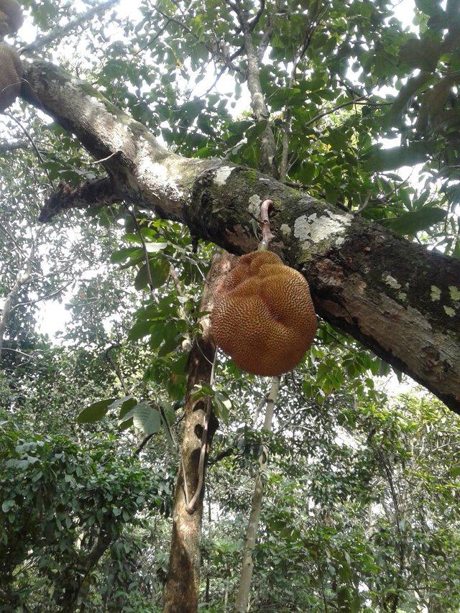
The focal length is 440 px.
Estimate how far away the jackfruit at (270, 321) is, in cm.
95.1
